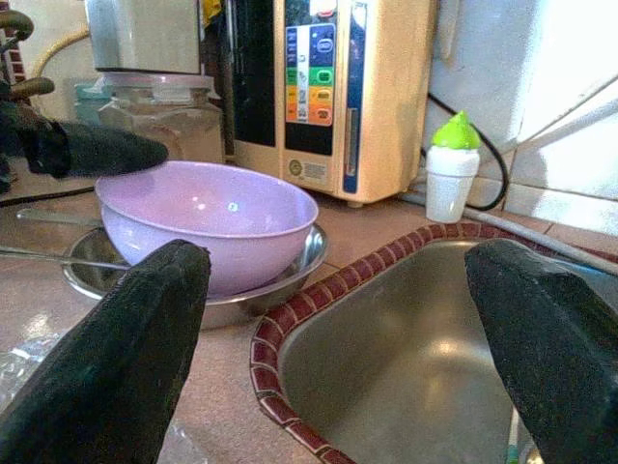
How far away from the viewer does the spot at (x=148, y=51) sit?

395 millimeters.

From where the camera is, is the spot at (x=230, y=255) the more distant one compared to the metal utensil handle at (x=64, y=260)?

Nope.

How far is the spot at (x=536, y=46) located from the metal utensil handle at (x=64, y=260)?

487 millimeters.

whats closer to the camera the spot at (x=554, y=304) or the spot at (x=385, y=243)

The spot at (x=554, y=304).

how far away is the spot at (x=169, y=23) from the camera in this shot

403 millimeters.

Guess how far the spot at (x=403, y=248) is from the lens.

371 millimeters.

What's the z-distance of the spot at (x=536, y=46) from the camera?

416 millimeters.

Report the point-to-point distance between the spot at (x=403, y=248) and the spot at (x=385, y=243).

17 millimeters.

